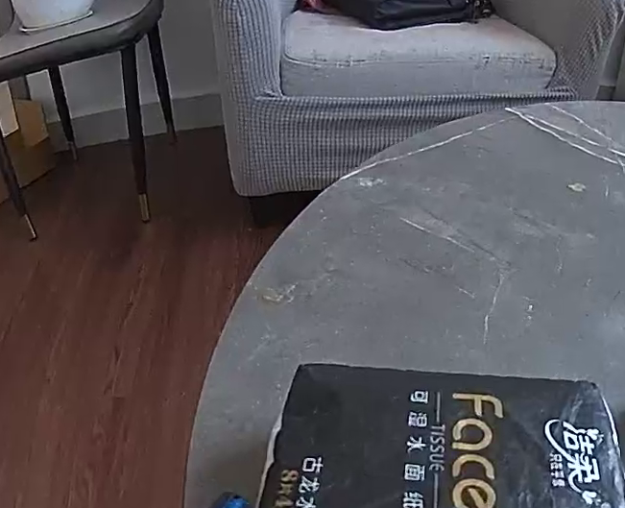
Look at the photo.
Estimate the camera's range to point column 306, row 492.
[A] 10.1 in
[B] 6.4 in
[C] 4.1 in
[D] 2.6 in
[C]
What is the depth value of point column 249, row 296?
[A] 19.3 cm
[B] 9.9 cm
[A]
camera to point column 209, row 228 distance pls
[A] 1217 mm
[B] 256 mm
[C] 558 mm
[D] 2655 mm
[A]
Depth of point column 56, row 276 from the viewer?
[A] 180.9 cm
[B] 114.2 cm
[B]
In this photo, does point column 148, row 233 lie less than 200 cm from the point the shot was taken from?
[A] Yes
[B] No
[A]
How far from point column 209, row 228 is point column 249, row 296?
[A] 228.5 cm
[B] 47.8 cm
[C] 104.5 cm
[C]
